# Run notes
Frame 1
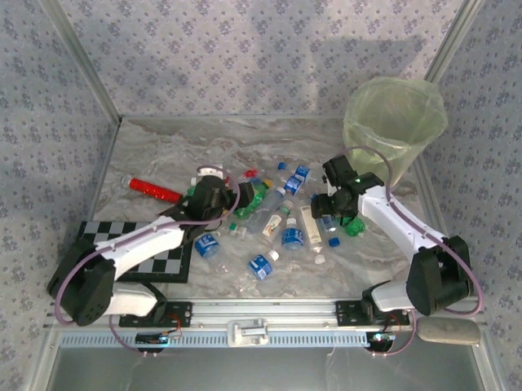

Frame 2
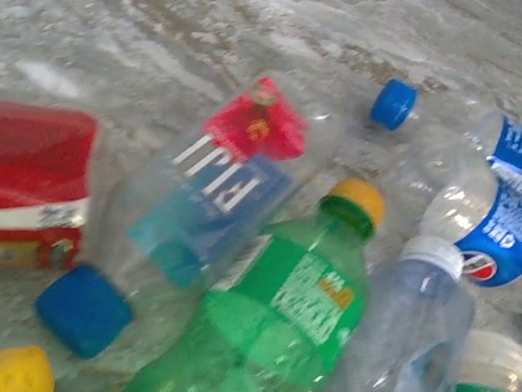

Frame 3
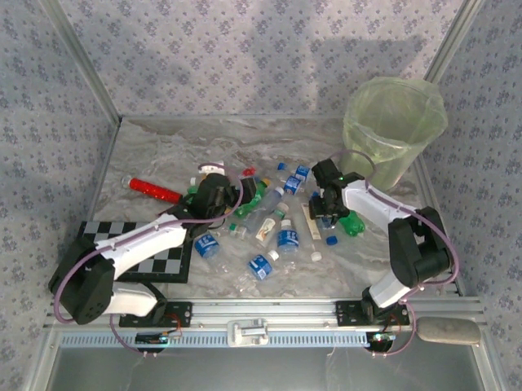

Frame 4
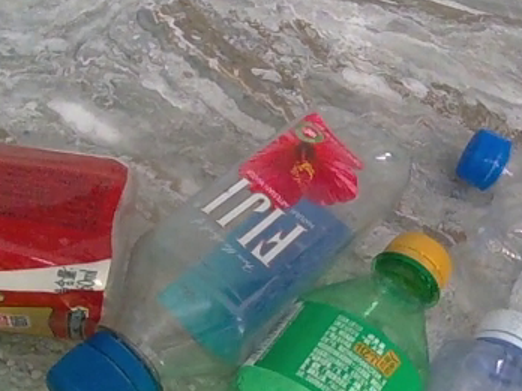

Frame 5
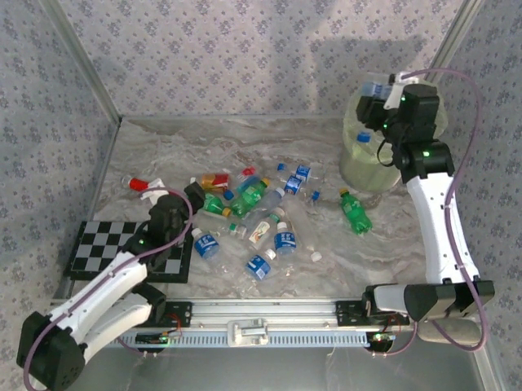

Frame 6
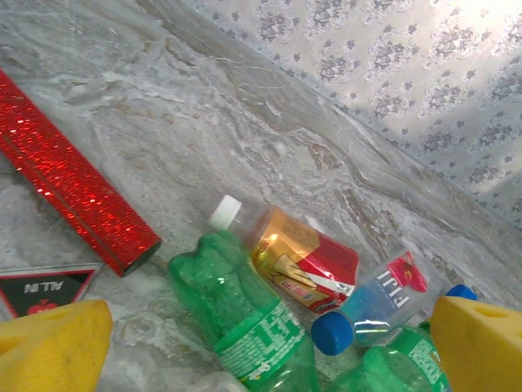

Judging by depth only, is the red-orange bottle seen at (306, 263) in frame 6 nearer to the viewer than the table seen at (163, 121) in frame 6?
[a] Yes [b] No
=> [a] Yes
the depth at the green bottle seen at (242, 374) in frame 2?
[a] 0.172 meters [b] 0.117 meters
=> [a] 0.172 meters
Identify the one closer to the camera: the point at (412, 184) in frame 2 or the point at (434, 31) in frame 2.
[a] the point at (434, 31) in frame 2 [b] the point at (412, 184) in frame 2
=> [b] the point at (412, 184) in frame 2
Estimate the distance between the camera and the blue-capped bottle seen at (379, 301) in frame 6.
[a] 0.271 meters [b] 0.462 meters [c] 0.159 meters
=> [a] 0.271 meters
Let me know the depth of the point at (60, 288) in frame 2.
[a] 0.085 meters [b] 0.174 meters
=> [b] 0.174 meters
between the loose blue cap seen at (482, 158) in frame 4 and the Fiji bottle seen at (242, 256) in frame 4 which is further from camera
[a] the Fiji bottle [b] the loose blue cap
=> [b] the loose blue cap
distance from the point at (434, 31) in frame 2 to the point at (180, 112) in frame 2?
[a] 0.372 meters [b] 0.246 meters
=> [b] 0.246 meters
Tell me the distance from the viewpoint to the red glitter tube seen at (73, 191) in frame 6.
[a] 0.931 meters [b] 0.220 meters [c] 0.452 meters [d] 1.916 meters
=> [b] 0.220 meters
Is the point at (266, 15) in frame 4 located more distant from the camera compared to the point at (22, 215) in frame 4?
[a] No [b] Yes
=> [b] Yes
